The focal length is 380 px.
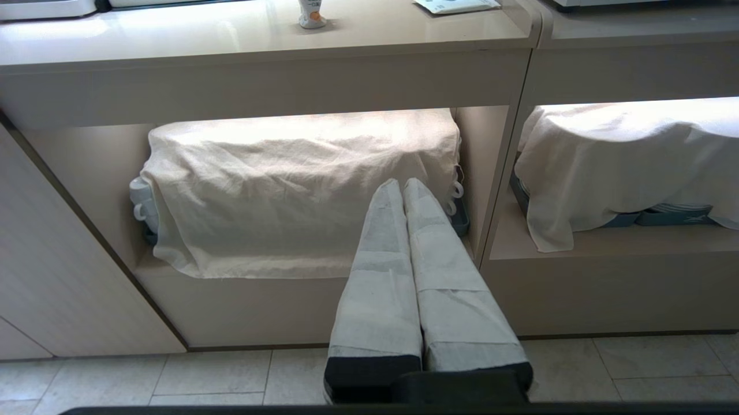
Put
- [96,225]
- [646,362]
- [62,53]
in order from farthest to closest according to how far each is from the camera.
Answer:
[646,362]
[96,225]
[62,53]

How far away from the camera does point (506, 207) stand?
990mm

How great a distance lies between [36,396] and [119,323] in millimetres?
386

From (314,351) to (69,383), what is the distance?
2.399ft

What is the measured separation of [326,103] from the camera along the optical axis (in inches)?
22.90

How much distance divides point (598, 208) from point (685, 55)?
0.396 meters

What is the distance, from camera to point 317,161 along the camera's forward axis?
33.64 inches

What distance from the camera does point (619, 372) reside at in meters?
1.064

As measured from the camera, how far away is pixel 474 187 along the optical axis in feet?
2.690

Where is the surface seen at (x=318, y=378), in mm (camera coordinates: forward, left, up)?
(1082, 155, -488)

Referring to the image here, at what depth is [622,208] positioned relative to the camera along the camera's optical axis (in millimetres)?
866

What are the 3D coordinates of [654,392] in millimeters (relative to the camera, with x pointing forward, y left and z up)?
(1025, -785, -506)

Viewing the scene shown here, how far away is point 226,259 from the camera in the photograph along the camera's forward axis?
0.886m

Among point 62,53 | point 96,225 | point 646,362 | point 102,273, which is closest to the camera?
point 62,53

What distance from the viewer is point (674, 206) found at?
2.903 feet

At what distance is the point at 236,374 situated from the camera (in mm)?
1101

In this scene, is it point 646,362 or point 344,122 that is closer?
point 344,122

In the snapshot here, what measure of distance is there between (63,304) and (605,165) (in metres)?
1.333

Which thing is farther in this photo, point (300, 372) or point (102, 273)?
point (300, 372)

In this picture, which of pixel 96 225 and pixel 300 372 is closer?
pixel 96 225

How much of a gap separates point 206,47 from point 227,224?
1.443 ft

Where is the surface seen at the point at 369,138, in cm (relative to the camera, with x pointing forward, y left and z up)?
(86.3, 0.4, 16.9)

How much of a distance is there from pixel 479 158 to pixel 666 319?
2.673 feet
